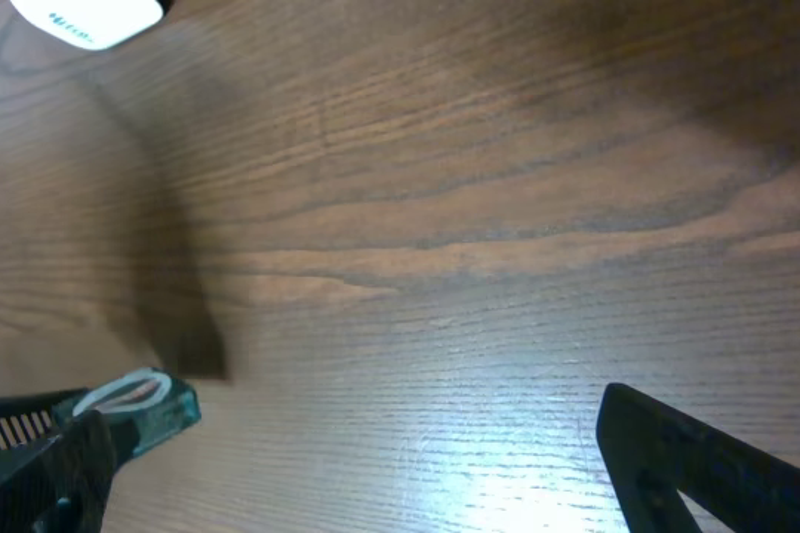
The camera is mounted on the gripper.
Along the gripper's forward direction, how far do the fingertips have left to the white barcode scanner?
Along the gripper's pointing direction, the white barcode scanner lies ahead of the fingertips by 28.4 centimetres.
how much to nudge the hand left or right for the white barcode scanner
The sideways correction needed to align the end effector with the white barcode scanner is 16.7 centimetres to the left.
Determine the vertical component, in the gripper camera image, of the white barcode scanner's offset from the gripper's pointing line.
In the gripper frame, the vertical correction needed to align with the white barcode scanner is 8.6 centimetres up.
